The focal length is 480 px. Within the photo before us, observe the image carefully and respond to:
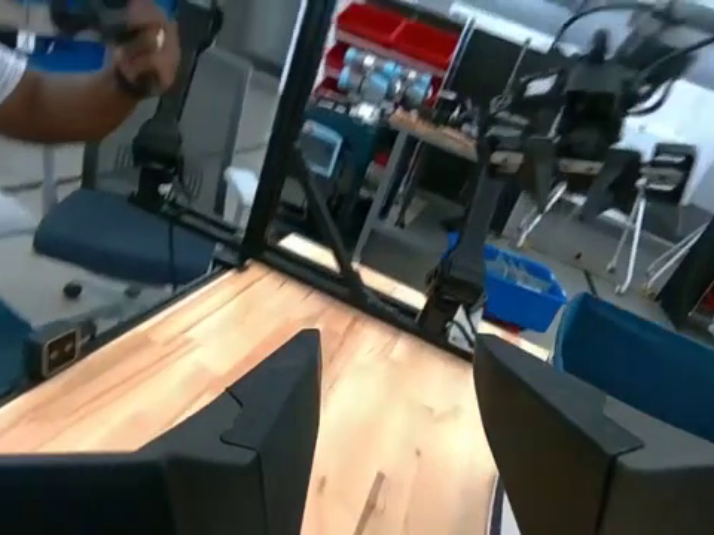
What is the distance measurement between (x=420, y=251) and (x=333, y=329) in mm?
2114

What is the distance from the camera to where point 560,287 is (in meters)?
2.164

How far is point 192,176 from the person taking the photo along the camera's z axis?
5.397 ft

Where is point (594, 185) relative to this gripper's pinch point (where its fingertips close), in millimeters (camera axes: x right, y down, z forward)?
(200, -92, 319)

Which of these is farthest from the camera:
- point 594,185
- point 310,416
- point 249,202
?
point 249,202

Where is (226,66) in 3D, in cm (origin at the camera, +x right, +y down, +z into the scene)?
(-42.4, -65.6, 156.6)

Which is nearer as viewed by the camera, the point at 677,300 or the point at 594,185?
the point at 594,185

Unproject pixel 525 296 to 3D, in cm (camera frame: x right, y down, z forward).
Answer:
(71.8, 12.4, 205.2)

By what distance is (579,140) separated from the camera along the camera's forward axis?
1.494ft

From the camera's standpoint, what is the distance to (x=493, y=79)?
137.57 inches

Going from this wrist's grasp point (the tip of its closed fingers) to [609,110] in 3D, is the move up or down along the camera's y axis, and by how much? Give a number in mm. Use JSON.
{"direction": "up", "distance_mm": 160}

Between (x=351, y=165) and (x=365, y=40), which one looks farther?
(x=365, y=40)

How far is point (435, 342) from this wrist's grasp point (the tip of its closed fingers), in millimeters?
742

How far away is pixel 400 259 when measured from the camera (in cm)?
268.5

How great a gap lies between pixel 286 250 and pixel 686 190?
2.175 feet

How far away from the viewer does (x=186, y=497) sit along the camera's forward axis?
0.125 feet

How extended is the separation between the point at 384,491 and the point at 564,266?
12.675 ft

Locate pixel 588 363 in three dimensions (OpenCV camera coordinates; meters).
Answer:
(0.257, 0.107, 0.533)

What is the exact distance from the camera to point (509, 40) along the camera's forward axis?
11.238ft

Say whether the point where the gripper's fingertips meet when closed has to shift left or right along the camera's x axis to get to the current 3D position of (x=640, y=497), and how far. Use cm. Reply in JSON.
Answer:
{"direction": "right", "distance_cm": 2.2}

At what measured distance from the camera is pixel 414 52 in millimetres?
3593

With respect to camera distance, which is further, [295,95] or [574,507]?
[295,95]

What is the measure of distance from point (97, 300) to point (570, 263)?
140.76 inches

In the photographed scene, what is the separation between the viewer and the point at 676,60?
440 mm

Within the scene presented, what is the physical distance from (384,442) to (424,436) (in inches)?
2.45

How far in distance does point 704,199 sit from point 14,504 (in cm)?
463.6

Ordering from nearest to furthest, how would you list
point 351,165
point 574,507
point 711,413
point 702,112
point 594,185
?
1. point 574,507
2. point 594,185
3. point 711,413
4. point 351,165
5. point 702,112
